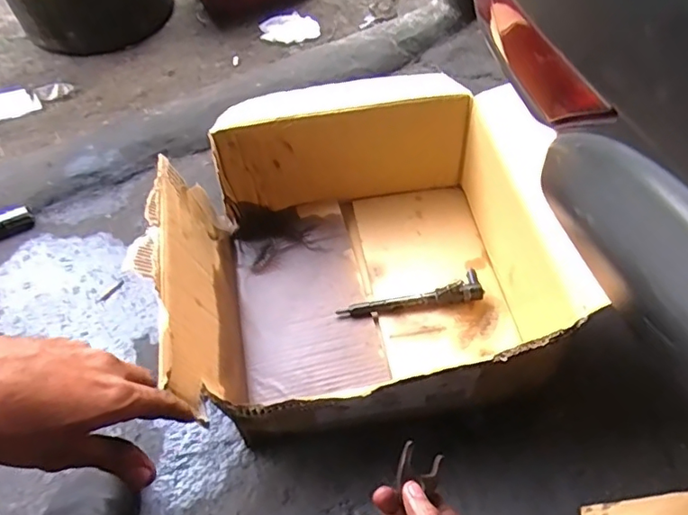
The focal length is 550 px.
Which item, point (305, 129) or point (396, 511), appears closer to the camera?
point (396, 511)

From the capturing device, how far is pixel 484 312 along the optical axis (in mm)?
839

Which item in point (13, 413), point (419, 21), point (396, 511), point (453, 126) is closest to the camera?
point (13, 413)

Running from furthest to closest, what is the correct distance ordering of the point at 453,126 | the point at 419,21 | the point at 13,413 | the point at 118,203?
the point at 419,21 > the point at 118,203 > the point at 453,126 > the point at 13,413

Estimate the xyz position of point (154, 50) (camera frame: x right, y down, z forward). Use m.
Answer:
(-0.456, -0.497, 1.330)

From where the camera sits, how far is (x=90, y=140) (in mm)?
1070

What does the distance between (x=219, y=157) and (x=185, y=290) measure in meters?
0.254

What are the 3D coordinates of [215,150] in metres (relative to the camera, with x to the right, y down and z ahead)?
(-0.199, -0.166, 0.859)

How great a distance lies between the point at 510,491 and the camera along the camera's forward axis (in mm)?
697

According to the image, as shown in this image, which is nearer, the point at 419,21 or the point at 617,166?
the point at 617,166

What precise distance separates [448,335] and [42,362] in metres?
0.604

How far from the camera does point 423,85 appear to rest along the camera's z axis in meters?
1.026

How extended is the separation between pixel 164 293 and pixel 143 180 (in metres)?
0.449

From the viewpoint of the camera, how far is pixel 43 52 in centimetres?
126.7

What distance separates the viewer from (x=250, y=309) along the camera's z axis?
2.829 ft

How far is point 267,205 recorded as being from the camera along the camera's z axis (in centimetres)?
96.8

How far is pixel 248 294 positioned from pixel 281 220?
15.7 centimetres

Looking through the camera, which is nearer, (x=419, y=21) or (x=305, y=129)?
(x=305, y=129)

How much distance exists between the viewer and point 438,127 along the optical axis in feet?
2.988

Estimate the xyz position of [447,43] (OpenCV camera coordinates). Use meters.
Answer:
(0.230, -0.478, 1.235)

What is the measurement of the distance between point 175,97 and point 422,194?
0.560 metres

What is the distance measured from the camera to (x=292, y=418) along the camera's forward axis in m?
0.673

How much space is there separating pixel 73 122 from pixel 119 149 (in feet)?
0.485
